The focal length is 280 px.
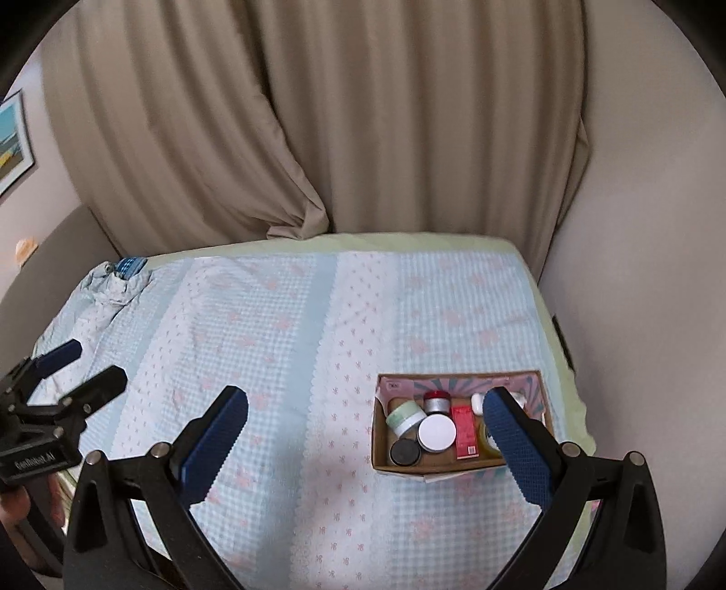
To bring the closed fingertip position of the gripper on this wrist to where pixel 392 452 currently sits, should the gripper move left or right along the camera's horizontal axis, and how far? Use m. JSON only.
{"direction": "right", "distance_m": 0.048}

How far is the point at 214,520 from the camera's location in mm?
375

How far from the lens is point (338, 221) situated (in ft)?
3.063

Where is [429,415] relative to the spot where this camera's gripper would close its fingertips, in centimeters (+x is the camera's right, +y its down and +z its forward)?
(11.8, 15.5, 34.4)

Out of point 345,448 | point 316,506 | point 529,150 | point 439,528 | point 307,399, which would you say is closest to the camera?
point 439,528

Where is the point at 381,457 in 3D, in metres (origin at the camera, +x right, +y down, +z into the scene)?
(0.029, 0.244, 0.415)

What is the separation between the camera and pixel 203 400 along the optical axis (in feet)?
1.853

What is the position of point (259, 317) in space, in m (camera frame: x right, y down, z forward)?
(-0.283, 0.019, 0.719)

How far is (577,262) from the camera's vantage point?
0.671 meters

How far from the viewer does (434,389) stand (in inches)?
19.47

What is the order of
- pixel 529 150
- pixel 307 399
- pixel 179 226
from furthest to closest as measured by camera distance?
pixel 179 226 > pixel 529 150 > pixel 307 399

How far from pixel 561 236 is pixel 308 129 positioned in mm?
892

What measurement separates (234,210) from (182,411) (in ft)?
2.403

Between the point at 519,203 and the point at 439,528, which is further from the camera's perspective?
the point at 519,203

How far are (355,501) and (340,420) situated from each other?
166 mm

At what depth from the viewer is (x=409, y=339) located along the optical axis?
62.8 cm

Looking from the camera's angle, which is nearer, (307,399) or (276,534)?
(276,534)

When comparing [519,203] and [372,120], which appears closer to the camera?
[372,120]

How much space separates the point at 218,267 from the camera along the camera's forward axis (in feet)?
2.892

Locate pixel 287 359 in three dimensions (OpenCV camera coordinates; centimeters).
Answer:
(-17.8, 11.6, 62.7)

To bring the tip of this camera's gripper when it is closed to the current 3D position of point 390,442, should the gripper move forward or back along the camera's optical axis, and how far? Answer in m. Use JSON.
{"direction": "forward", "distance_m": 0.348}

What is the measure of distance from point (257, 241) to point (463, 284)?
2.461 ft

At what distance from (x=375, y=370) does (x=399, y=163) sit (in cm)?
60.7

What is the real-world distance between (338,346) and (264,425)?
24.7cm

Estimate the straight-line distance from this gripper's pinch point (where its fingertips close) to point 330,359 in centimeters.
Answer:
50.1

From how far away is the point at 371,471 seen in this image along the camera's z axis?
449mm

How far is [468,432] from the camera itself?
17.30 inches
